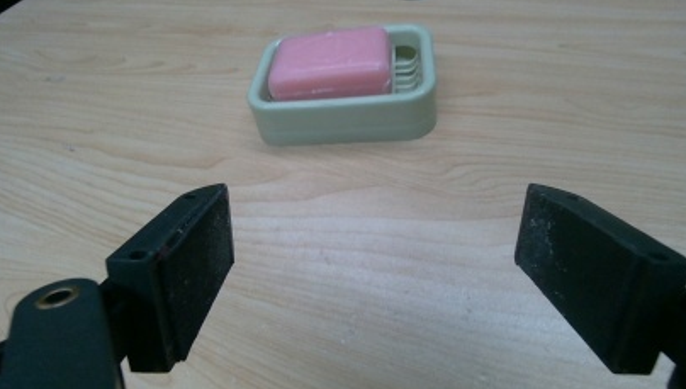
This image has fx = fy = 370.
Along the viewing direction, how far away is the surface at x=19, y=235, in m?
=> 0.244
Which is more close to camera, the pale green soap dish @ x=342, y=121 or the surface at x=455, y=272?
=> surface at x=455, y=272
Who's farther from the camera here, the surface at x=16, y=119 or the surface at x=432, y=180?
=> surface at x=16, y=119
